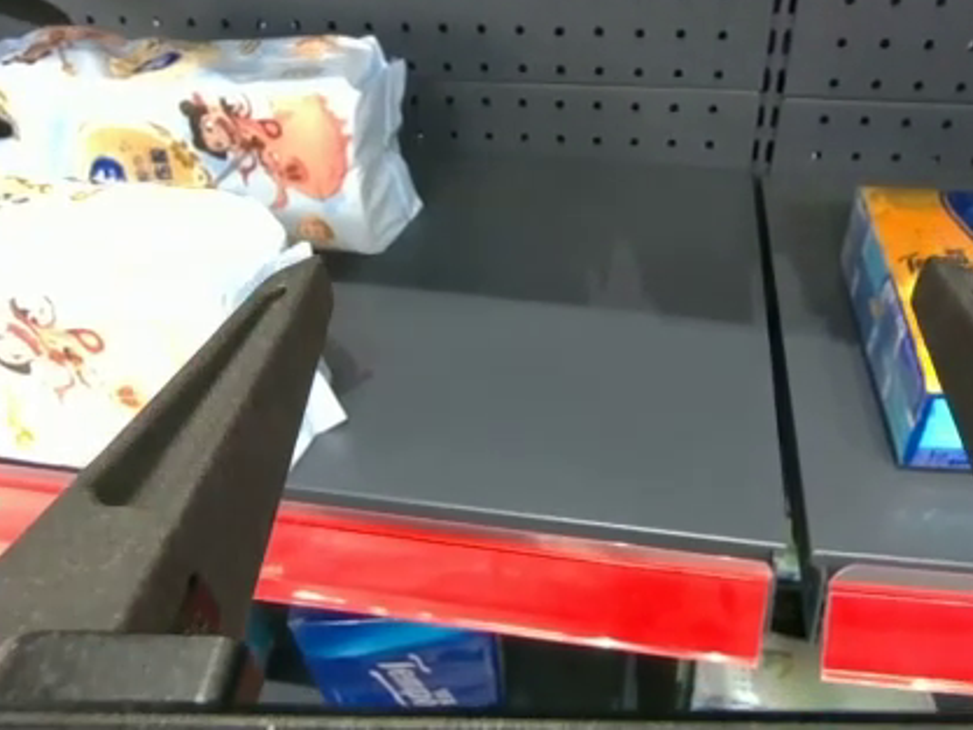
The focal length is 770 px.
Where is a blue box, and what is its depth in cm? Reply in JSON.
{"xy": [388, 663], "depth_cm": 58.6}
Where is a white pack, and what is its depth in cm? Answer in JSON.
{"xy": [26, 297], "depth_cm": 25.2}
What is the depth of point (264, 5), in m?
0.497
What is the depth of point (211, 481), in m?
0.083
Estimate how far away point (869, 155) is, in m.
0.503
